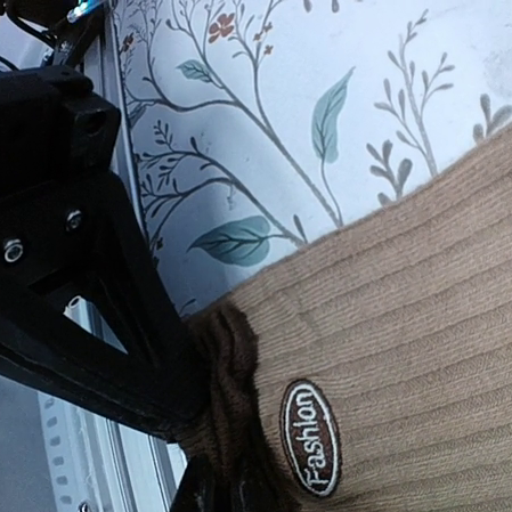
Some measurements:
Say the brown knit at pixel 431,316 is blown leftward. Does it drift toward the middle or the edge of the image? the middle
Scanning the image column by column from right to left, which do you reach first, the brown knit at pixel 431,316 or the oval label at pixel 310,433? the brown knit
